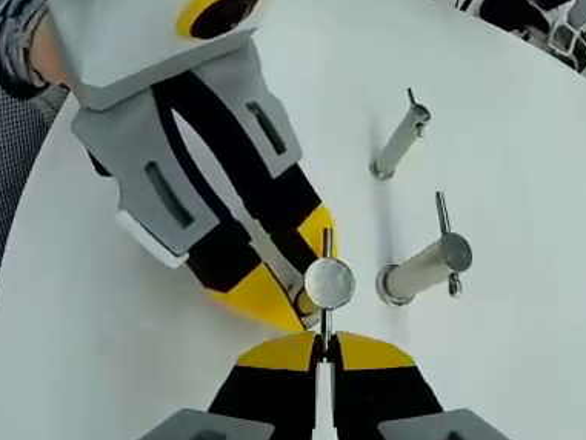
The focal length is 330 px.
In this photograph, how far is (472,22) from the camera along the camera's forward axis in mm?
387

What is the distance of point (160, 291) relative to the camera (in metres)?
0.165

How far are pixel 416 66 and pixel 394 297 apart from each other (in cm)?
23.8

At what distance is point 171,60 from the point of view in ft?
0.298

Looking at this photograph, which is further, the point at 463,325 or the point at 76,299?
the point at 463,325

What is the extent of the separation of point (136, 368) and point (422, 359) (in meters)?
0.161

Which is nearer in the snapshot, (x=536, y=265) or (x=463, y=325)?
(x=463, y=325)

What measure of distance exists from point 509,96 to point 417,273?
0.311 m

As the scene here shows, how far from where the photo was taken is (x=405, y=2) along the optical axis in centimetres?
36.0

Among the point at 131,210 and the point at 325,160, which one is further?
the point at 325,160

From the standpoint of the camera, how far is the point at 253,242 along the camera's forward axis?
18.6 cm

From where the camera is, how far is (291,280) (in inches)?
7.06

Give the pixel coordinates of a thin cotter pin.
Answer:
(326,250)

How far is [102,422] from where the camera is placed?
5.00 inches

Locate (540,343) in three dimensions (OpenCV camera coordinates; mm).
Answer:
(189, 103, 186)

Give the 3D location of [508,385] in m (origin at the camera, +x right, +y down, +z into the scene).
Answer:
(0.147, 0.121, 0.169)

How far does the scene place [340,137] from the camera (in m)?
0.230

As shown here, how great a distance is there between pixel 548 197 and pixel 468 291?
161 millimetres
